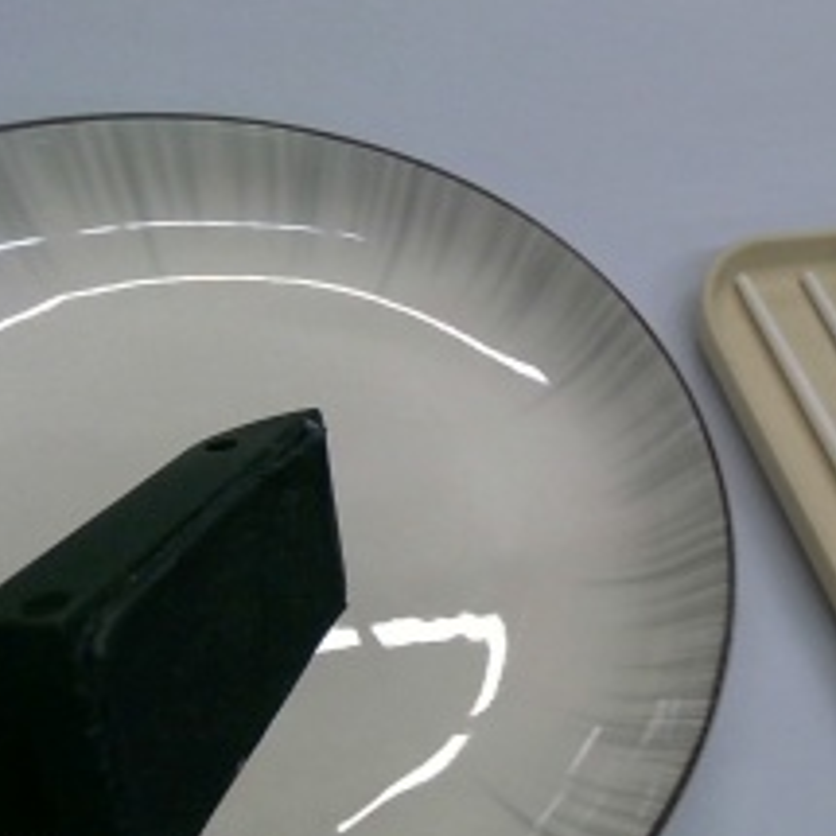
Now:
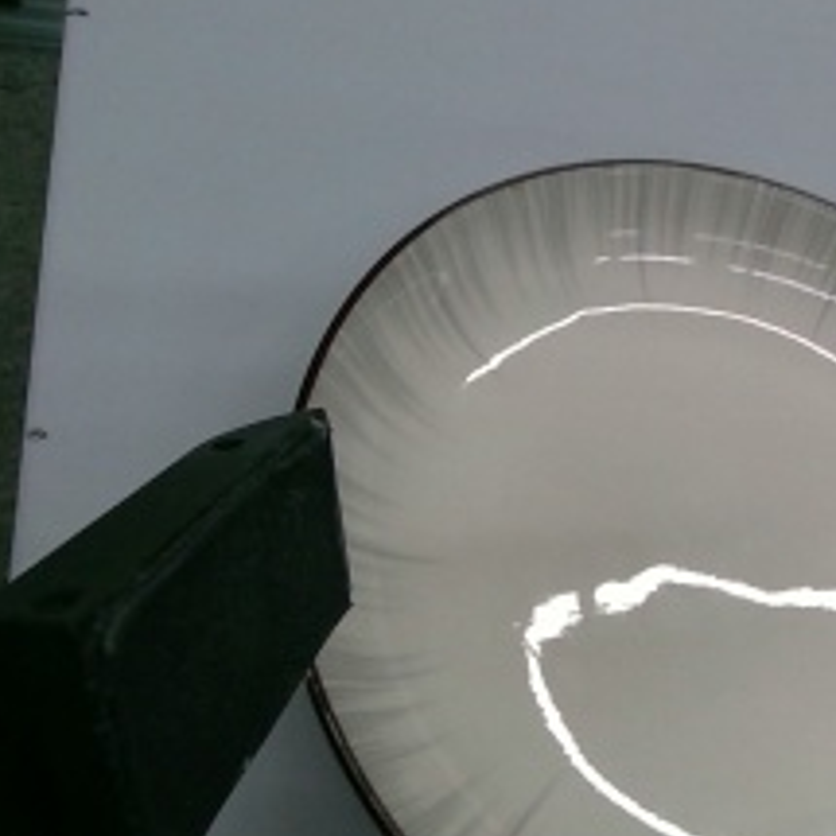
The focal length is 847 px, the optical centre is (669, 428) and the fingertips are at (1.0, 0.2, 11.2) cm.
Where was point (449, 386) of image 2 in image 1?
out of view
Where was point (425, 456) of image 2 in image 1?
out of view
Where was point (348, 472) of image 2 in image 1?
out of view
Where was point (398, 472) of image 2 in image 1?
out of view
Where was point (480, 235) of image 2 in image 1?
out of view
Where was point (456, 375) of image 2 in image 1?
out of view
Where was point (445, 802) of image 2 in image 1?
out of view
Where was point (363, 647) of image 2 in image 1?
out of view
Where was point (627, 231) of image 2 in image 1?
[118, 197]
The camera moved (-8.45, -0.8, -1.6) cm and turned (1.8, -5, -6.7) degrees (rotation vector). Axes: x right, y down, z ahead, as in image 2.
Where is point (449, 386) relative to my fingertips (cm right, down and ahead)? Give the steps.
Match in image 1: out of view, so can't triangulate
Estimated depth ≈ 17.4 cm
Right of the camera = (x - centre x) × depth / focal length = (449 - 669) × 17.4 / 847 = -4.5 cm
Down from the camera = (y - centre y) × depth / focal length = (386 - 428) × 17.4 / 847 = -0.9 cm
From the fingertips = (right, down, depth) - fingertips = (-4.5, -0.9, 17.4) - (1.0, 0.2, 11.2) = (-5.5, -1.1, 6.2) cm
Is that point where the fingertips would close? no
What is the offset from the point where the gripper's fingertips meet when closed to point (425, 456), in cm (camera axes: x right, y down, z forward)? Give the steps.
Match in image 1: out of view, so can't triangulate
Estimated depth ≈ 16.5 cm
Right of the camera = (x - centre x) × depth / focal length = (425 - 669) × 16.5 / 847 = -4.8 cm
Down from the camera = (y - centre y) × depth / focal length = (456 - 428) × 16.5 / 847 = 0.5 cm
From the fingertips = (right, down, depth) - fingertips = (-4.8, 0.5, 16.5) - (1.0, 0.2, 11.2) = (-5.8, 0.3, 5.3) cm
Is that point where the fingertips would close? no
